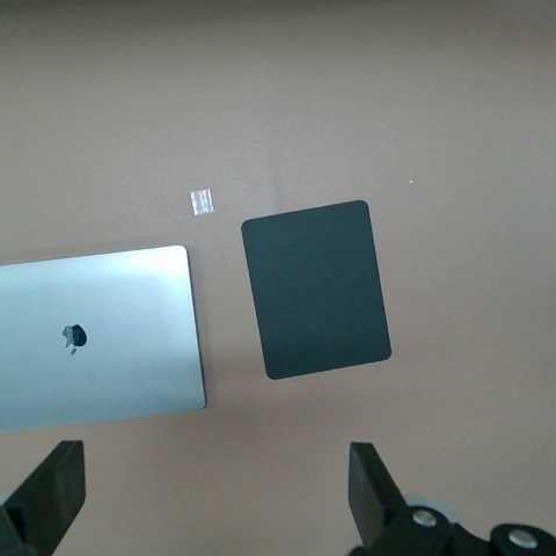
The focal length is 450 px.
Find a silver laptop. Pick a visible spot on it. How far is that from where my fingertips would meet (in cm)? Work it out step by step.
Where the fingertips would meet: pixel (217, 452), depth ≈ 16.4 cm
Silver laptop: pixel (81, 338), depth ≈ 56.9 cm
Forward = object depth − fingertip depth = 56.9 − 16.4 = 40.5 cm
Right of the fingertips ≈ -19.8 cm
Down from the fingertips ≈ 0.9 cm
Distance = √(forward² + right² + down²) = √(40.5² + (-19.8)² + 0.9²) = 45.1 cm
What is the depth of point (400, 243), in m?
0.57
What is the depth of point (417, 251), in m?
0.57
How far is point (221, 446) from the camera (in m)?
0.59
